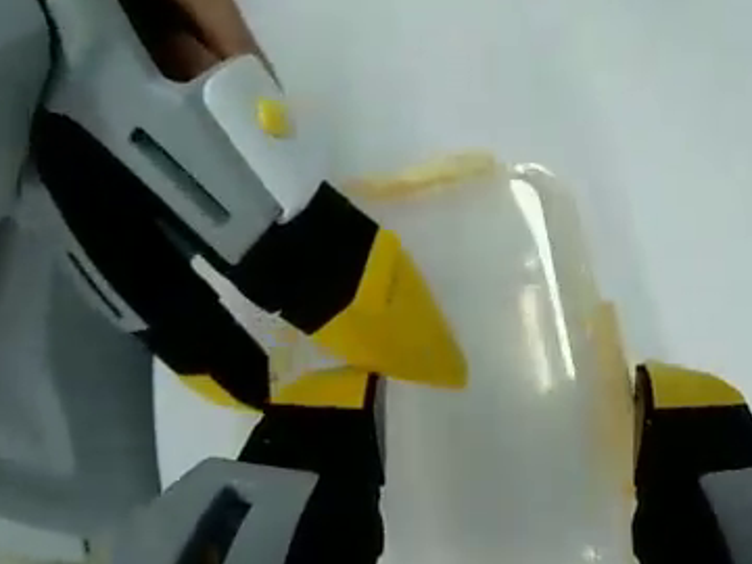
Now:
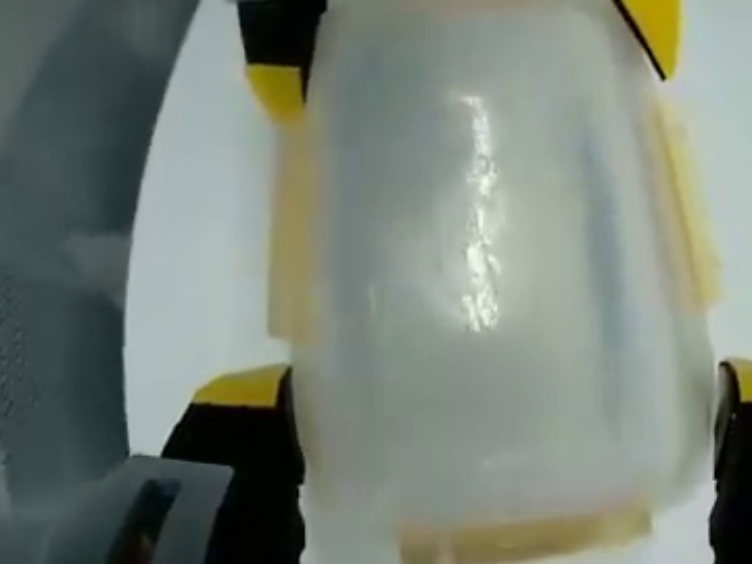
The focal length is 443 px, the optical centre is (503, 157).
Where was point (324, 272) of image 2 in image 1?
hidden
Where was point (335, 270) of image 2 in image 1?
hidden
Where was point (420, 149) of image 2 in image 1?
hidden
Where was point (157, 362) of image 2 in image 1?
hidden
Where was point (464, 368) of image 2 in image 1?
hidden
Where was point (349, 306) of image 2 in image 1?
hidden
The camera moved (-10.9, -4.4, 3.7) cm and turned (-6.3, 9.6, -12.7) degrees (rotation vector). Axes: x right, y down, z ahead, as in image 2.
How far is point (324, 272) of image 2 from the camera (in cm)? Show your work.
Same point in image 1: hidden, so can't triangulate
Estimated depth ~ 15.1 cm
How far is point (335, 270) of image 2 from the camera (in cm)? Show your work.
Same point in image 1: hidden, so can't triangulate
Estimated depth ~ 15.1 cm
